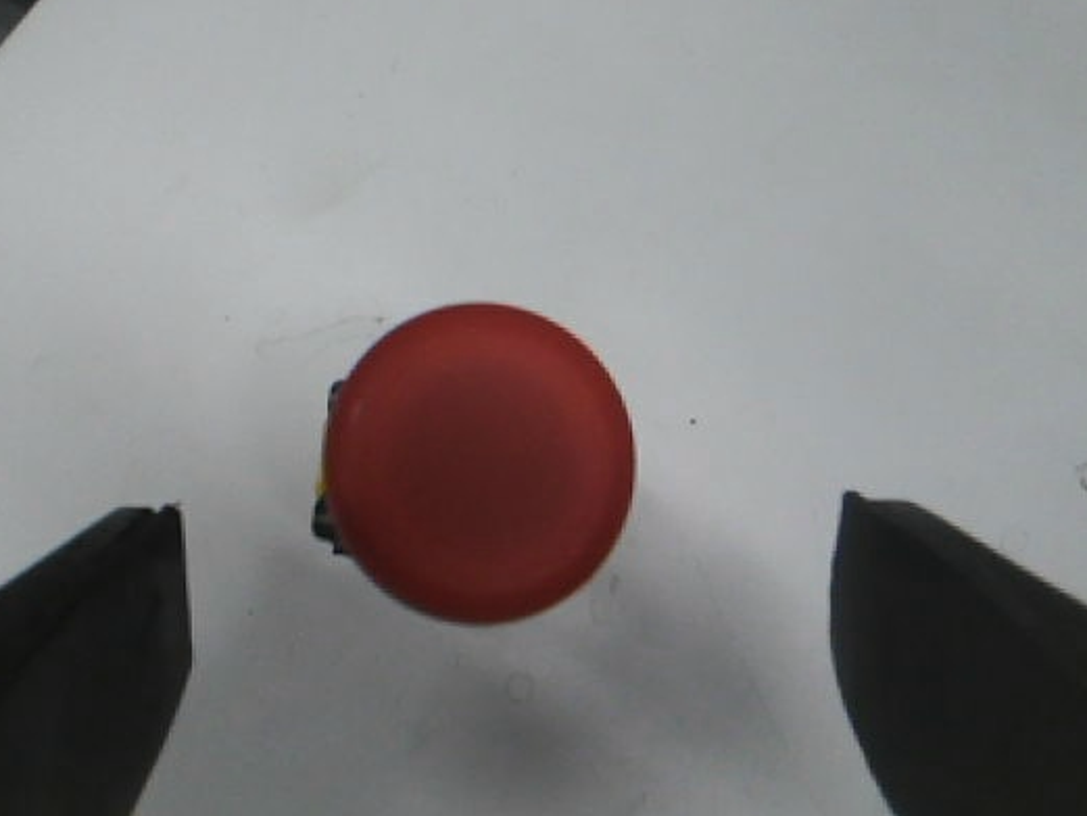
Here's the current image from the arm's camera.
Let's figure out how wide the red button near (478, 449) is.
Approximately 3.8 cm

